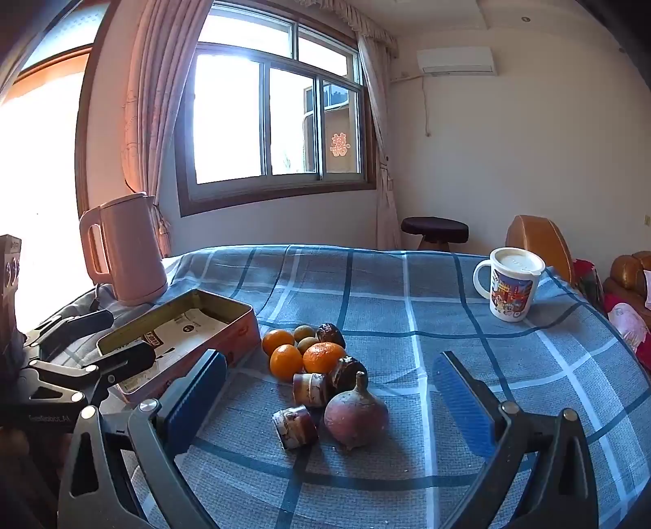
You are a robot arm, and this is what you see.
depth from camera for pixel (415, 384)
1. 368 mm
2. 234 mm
2

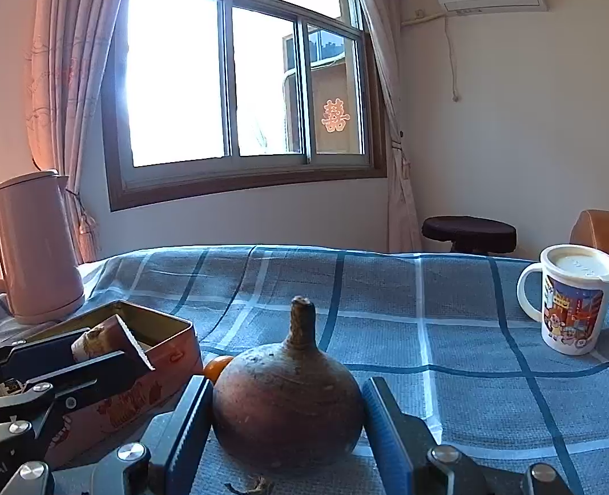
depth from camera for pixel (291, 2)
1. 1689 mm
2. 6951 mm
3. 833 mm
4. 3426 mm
1

